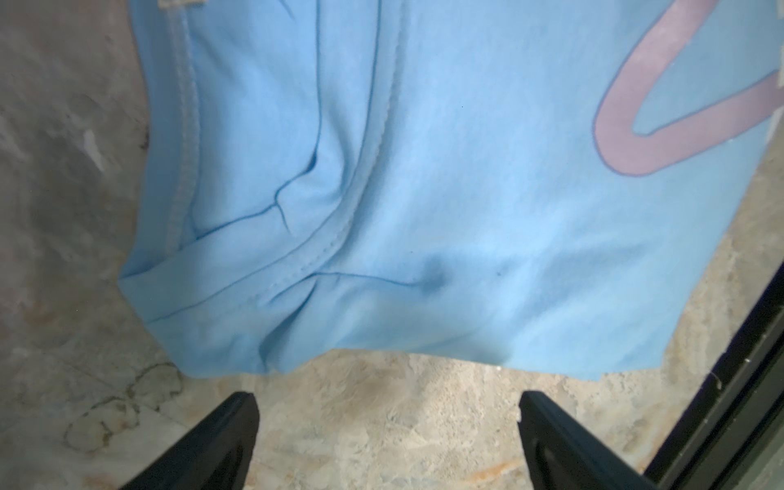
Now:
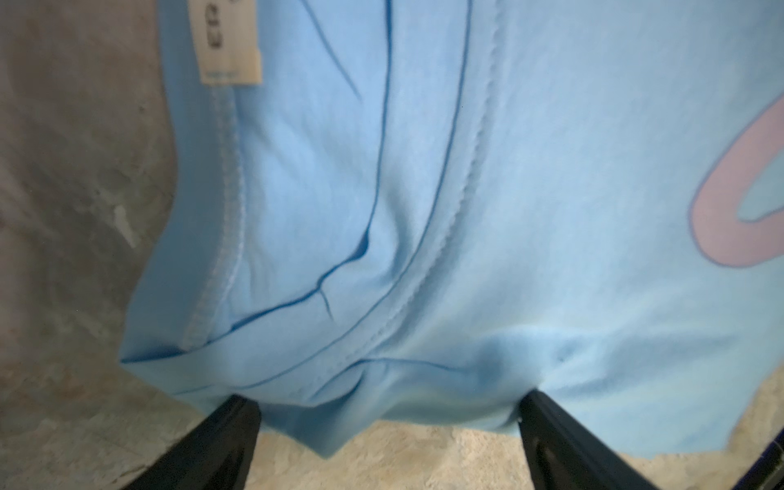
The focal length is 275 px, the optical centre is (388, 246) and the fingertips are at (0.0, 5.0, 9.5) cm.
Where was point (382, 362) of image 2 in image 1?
[334, 275]
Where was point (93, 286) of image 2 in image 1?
[64, 209]
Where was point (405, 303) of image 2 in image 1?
[351, 214]
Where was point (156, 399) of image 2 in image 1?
[125, 326]
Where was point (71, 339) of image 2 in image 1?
[42, 263]
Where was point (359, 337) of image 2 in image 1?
[313, 248]
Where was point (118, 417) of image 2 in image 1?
[88, 345]
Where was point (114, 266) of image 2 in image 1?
[83, 189]
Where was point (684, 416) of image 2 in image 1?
[616, 335]
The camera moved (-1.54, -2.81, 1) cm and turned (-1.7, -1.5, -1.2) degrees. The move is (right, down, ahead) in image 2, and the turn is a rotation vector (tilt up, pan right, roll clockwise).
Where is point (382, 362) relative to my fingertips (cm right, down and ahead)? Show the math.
Match in image 1: (334, 275)
Lens distortion: small
Corrected for the turn = (334, 275) rotated by (1.7, 1.5, 1.2) degrees = (341, 266)
Shift in y = 266 - 362 = -96 px
Pixels from centre = 266 - 246 = 20 px
Depth = (focal length · move down - pixels from centre · move ahead) / shift = (275 · (-2.81) - 20 · 1) / (-96) = (-772.75 - 20) / (-96) = -792.75 / (-96) = 8.3 cm
Right of the camera ≈ -0.2 cm
Down from the camera ≈ 3.3 cm
Offset = (right, down, depth) - fingertips = (-0.2, 3.3, 8.3) - (0.0, 5.0, 9.5) = (-0.2, -1.7, -1.2) cm
Between the fingers? no
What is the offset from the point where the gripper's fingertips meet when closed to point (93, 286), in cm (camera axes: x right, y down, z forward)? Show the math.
Match in image 1: (64, 209)
Lens distortion: small
Corrected for the turn = (64, 209) rotated by (1.7, 1.5, 1.2) degrees = (80, 195)
Shift in y = 195 - 286 = -91 px
Pixels from centre = 195 - 246 = -51 px
Depth = (focal length · move down - pixels from centre · move ahead) / shift = (275 · (-2.81) - (-51) · 1) / (-91) = (-772.75 - (-51)) / (-91) = -721.75 / (-91) = 7.9 cm
Right of the camera = (x - centre x) · depth / focal length = (93 - 388) · 7.9 / 275 = -8.5 cm
Down from the camera = (y - centre y) · depth / focal length = (286 - 246) · 7.9 / 275 = 1.1 cm
Offset = (right, down, depth) - fingertips = (-8.5, 1.1, 7.9) - (0.0, 5.0, 9.5) = (-8.5, -3.9, -1.6) cm
Between the fingers? no
